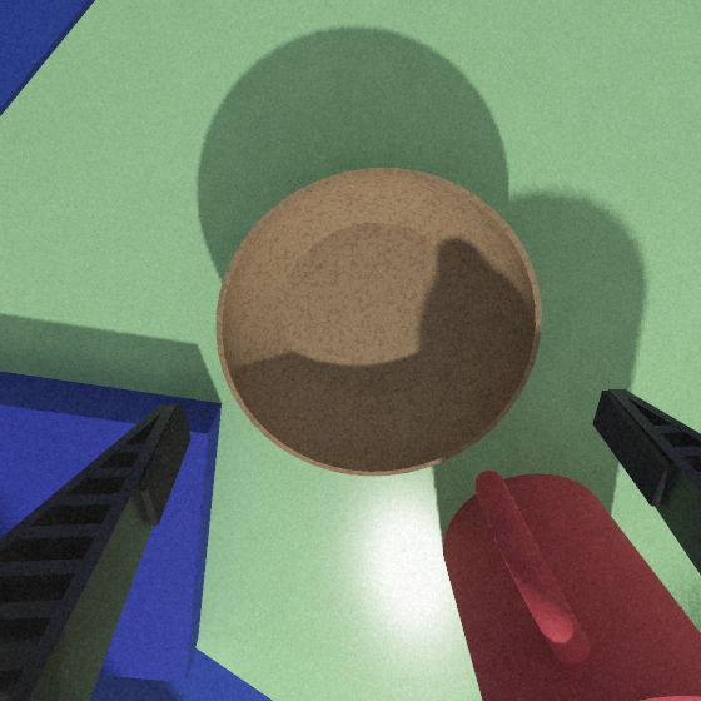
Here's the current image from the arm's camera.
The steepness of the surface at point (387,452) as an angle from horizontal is 70 degrees.
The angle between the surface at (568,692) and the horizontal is 90 degrees.
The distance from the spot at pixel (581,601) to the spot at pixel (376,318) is 11 cm.
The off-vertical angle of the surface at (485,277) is 46 degrees.
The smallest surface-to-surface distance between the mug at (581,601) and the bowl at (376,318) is 1 cm.
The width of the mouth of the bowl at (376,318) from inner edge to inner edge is 9 cm.
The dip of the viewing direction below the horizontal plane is 68 degrees.
